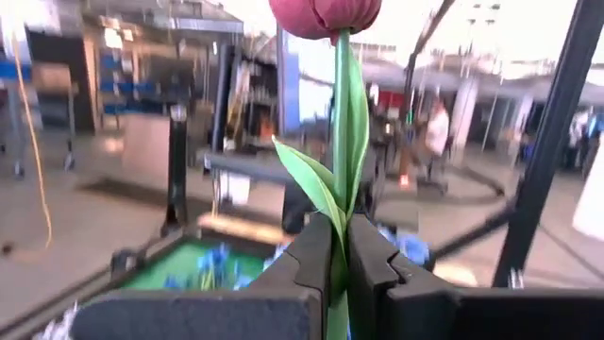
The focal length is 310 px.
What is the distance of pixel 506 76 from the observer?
387.9 centimetres

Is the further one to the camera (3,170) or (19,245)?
(3,170)

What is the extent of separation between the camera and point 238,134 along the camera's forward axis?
4.016 feet

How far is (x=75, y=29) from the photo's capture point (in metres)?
3.878

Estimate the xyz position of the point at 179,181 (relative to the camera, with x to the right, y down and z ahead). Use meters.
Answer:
(-1.025, 0.073, 2.504)

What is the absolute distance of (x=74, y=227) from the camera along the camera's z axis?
2409mm

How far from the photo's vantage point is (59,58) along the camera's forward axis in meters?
3.712

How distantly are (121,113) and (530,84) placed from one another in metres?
5.503

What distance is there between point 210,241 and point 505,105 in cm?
446.5

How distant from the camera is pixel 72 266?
192.9 cm

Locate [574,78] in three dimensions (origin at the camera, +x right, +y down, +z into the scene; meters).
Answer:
(0.453, -0.158, 0.508)

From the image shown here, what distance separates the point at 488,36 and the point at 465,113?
0.971 metres

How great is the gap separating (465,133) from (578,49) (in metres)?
4.040

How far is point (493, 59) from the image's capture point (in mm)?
3861

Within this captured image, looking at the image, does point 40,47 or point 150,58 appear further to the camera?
point 150,58

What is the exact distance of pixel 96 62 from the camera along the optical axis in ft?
13.596

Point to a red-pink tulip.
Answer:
(327,14)
